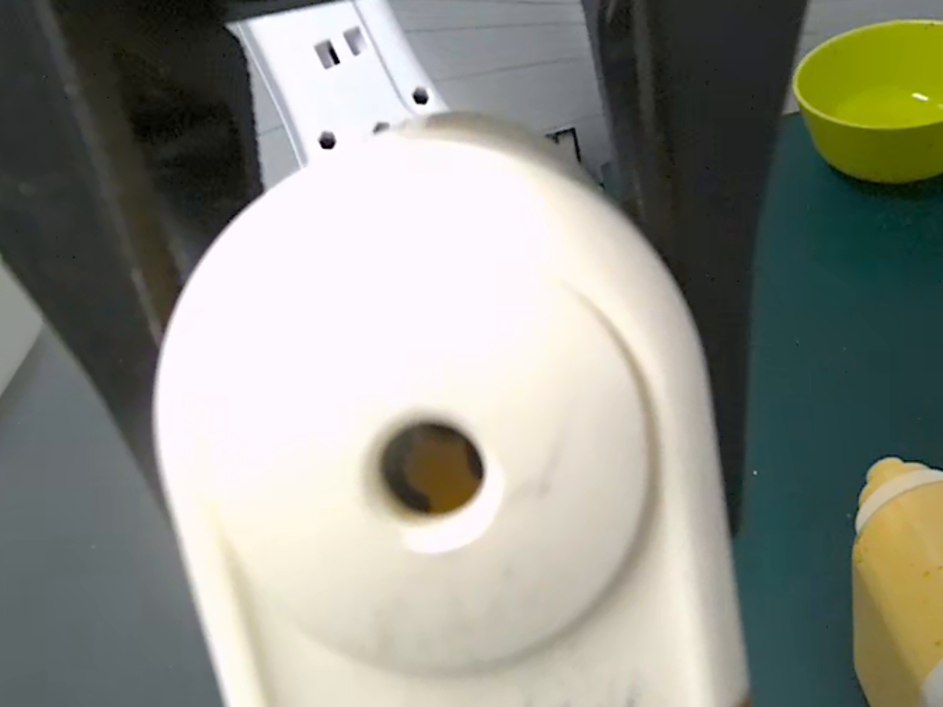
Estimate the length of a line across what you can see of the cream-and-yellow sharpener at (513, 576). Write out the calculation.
Physical size ≈ 4.5 cm
Edges: (205, 635), (727, 536)
Size in the image = √((727 − 205)² + (635 − 536)²) = 531 px
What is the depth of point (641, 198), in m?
0.098
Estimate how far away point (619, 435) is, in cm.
7.4
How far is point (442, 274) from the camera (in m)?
0.071
